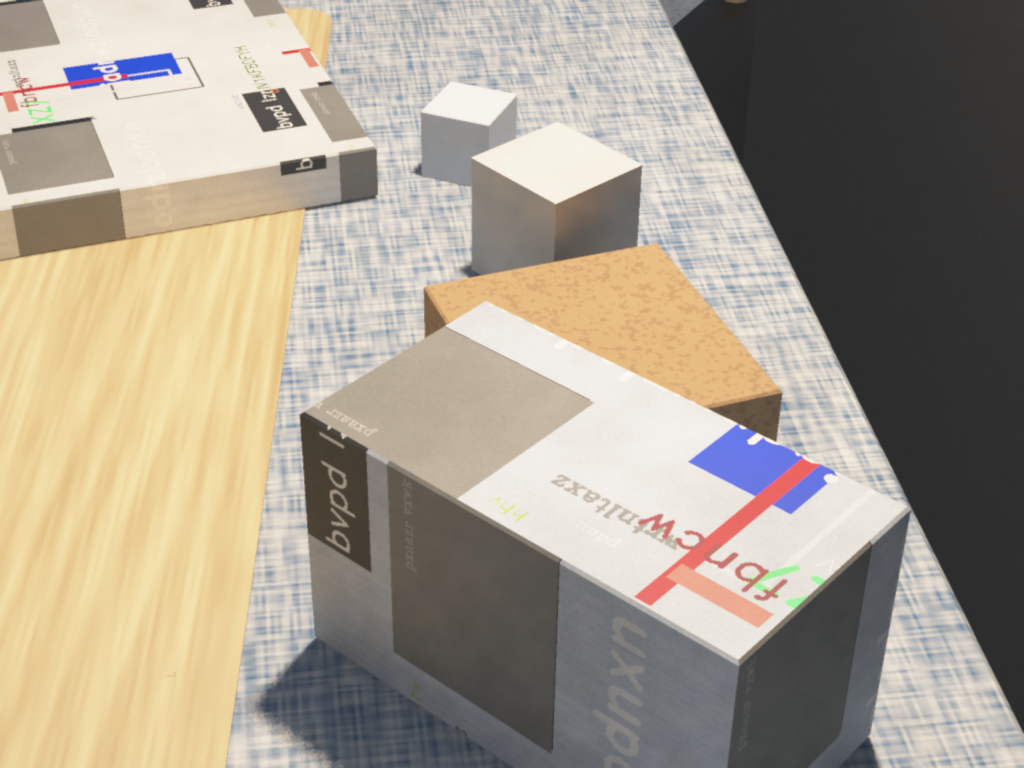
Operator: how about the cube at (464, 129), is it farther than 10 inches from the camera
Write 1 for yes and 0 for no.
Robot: 1
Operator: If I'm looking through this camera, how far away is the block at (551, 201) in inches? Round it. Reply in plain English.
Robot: The camera's distance to the block at (551, 201) comes out to 23 inches.
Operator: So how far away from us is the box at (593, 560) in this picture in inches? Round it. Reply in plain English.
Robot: Along the camera's viewing axis, the box at (593, 560) is 15 inches out.
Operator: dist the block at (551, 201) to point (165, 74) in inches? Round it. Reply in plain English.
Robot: Point (165, 74) lies at a distance from the block at (551, 201) of about 8 inches.
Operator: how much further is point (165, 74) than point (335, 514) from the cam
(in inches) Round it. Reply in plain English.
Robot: Behind point (335, 514), at a greater camera distance, sits point (165, 74), by 10 inches.
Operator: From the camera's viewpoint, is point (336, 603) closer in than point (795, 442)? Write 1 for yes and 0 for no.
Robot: 1
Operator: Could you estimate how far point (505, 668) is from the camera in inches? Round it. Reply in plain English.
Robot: The depth of point (505, 668) is 17 inches.
